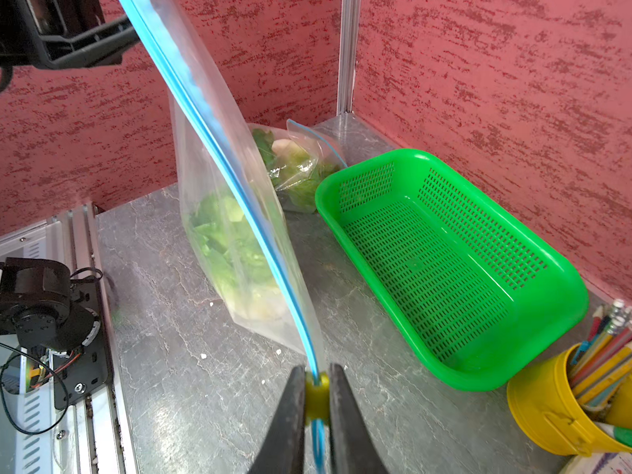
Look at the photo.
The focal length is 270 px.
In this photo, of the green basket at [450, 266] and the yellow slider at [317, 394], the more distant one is the green basket.
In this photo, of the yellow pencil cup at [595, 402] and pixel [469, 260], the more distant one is pixel [469, 260].
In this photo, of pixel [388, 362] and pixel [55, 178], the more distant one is pixel [55, 178].
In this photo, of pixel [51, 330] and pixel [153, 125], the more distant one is pixel [153, 125].
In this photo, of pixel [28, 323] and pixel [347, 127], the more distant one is pixel [347, 127].
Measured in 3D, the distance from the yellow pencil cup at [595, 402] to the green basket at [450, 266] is 23.7 centimeters.
